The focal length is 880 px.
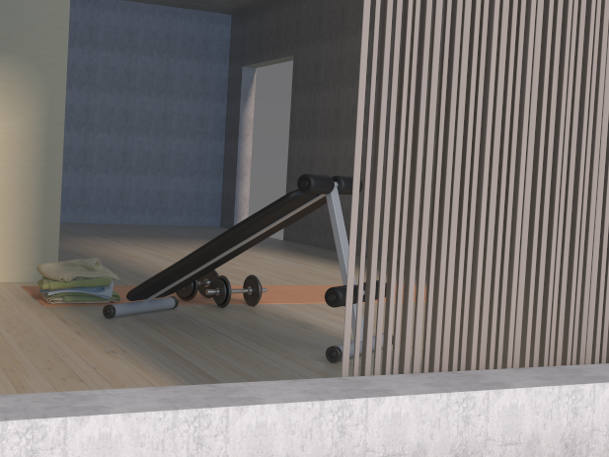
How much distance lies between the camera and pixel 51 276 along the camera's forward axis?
4.51 metres

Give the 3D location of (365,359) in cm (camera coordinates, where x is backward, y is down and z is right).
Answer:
(-220, 33, 15)

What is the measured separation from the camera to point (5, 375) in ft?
9.72

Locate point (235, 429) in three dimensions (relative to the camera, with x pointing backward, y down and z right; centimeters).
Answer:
(-181, 42, -14)

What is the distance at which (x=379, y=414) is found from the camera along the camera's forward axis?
6.47 feet

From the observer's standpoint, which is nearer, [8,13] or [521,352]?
[521,352]

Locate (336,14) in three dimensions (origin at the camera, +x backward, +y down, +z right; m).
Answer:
(-8.83, -2.16, 0.32)

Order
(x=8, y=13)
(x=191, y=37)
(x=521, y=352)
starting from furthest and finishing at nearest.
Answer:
(x=191, y=37) → (x=8, y=13) → (x=521, y=352)

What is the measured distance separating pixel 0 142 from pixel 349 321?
3.58m

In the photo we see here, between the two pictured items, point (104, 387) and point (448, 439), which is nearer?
point (448, 439)

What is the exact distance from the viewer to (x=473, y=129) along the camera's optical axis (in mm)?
2329

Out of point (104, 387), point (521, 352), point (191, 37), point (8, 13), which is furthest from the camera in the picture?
point (191, 37)

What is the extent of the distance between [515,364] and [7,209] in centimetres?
364

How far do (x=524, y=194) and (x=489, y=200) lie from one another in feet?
0.37

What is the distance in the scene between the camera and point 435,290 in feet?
7.58

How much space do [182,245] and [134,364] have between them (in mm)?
5159

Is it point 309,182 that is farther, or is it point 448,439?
point 309,182

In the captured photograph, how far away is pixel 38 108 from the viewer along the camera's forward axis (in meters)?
5.18

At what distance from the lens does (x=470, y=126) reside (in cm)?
228

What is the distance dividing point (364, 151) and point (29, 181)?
3.84 meters

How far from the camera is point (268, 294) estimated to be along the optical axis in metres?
5.35

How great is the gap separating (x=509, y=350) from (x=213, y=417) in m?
0.96

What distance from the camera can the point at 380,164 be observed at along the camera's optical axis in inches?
85.3
